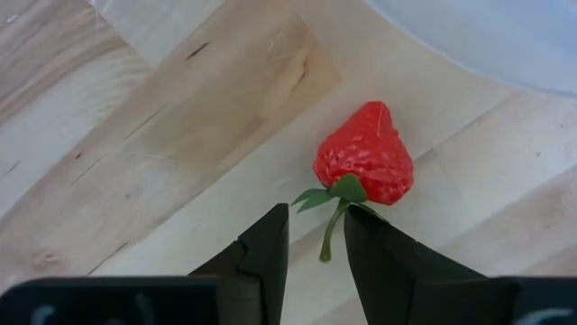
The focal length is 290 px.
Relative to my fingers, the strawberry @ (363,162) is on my right.
